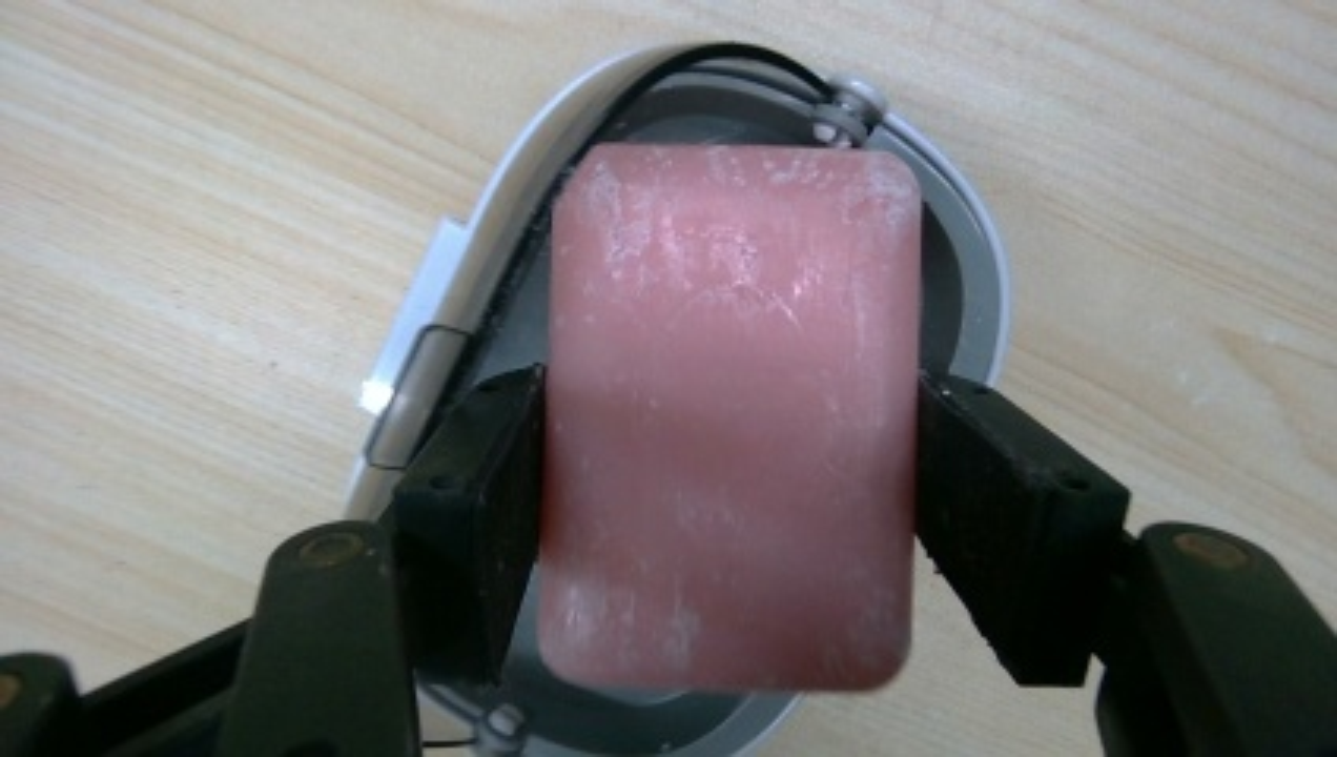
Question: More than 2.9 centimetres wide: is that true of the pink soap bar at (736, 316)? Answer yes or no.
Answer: Yes

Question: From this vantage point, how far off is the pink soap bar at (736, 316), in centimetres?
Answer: 8.3 centimetres

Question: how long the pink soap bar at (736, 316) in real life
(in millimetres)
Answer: 66 millimetres

